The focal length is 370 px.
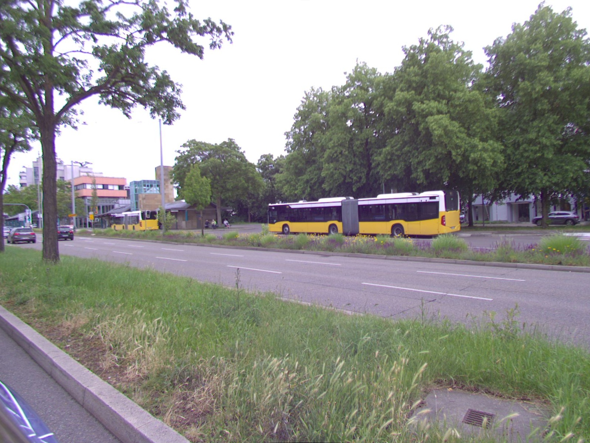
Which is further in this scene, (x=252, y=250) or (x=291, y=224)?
(x=291, y=224)

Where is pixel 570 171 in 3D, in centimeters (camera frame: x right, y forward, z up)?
(1847, 2403, 323)

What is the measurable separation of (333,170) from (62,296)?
90.3ft

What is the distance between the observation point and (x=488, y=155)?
23.4 metres

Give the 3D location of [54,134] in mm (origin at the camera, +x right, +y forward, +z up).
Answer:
(-7487, 11701, 2614)

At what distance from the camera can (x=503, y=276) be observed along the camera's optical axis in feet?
32.3

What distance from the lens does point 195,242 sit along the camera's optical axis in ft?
91.2

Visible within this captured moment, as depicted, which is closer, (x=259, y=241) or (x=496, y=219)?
(x=259, y=241)

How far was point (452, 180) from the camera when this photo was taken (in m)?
27.7

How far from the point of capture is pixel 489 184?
82.3 ft

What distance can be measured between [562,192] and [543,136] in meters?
5.22

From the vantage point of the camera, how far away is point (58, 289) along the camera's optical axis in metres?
6.61

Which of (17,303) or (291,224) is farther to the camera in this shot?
(291,224)

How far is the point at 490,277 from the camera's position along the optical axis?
31.3 ft

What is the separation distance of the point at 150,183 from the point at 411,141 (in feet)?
182

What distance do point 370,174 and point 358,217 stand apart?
16.6 feet

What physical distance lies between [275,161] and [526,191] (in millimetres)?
56038

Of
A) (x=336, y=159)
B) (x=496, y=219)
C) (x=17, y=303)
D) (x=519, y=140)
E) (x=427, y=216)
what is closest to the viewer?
(x=17, y=303)

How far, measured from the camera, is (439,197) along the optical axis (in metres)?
22.9

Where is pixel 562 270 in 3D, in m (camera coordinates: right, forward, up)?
(8.20, 11.03, -1.46)

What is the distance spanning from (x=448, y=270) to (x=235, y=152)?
1709 inches

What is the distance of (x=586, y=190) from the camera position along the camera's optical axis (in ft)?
88.4

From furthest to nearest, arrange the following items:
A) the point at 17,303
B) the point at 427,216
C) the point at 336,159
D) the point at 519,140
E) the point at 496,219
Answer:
1. the point at 496,219
2. the point at 336,159
3. the point at 519,140
4. the point at 427,216
5. the point at 17,303
